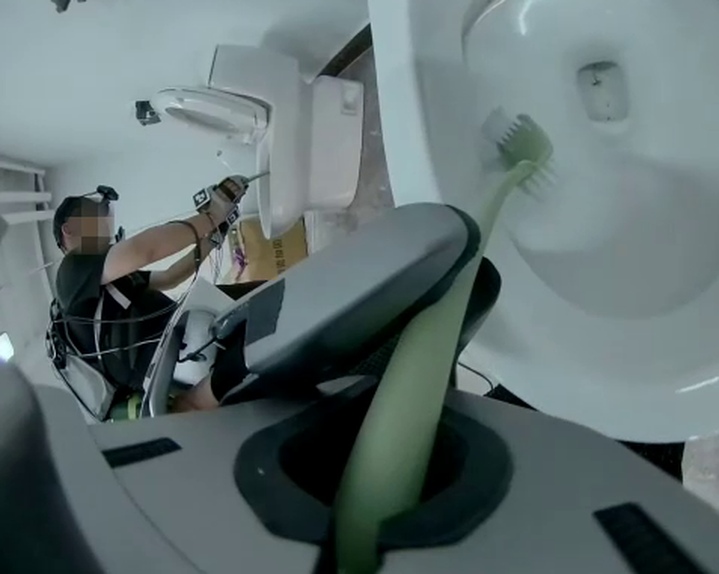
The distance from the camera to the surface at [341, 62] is 0.837 metres.
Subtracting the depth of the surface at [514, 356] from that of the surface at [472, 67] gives 0.032 metres.
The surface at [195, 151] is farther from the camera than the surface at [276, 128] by 0.916 metres.
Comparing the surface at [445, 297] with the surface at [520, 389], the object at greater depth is the surface at [520, 389].
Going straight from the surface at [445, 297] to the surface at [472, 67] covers 0.280 metres.
